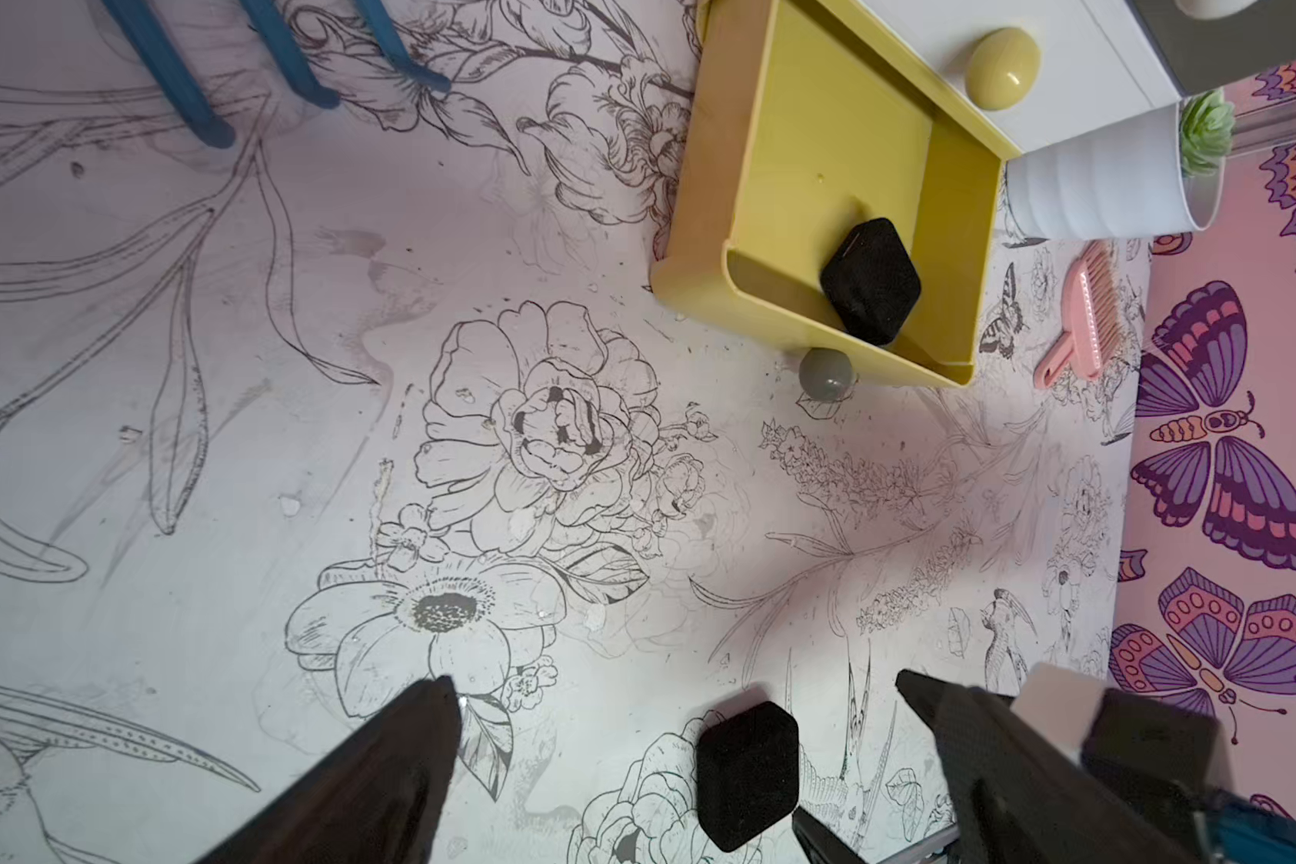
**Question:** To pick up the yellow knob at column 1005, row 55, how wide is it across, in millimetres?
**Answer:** Around 28 millimetres, I'd say.

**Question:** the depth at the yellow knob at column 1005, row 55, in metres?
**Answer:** It's 0.216 metres away.

